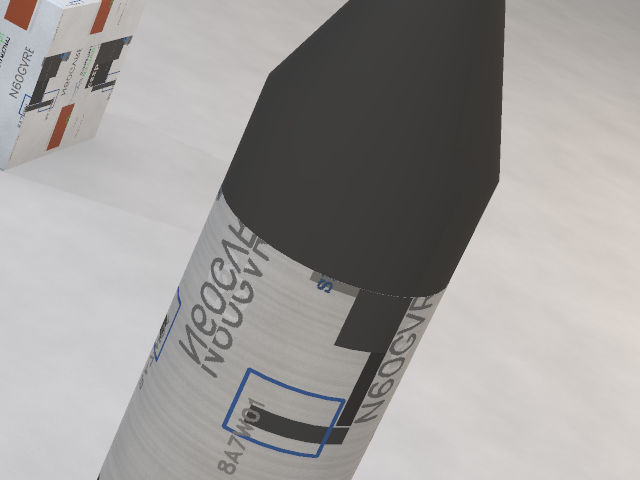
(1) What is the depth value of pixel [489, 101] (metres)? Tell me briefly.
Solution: Approximately 0.457 meters.
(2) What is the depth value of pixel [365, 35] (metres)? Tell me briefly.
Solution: Approximately 0.449 meters.
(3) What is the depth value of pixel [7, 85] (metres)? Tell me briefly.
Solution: Approximately 0.788 meters.
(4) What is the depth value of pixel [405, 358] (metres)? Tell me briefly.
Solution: Approximately 0.486 meters.
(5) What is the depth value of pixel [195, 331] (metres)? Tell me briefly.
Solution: Approximately 0.479 meters.
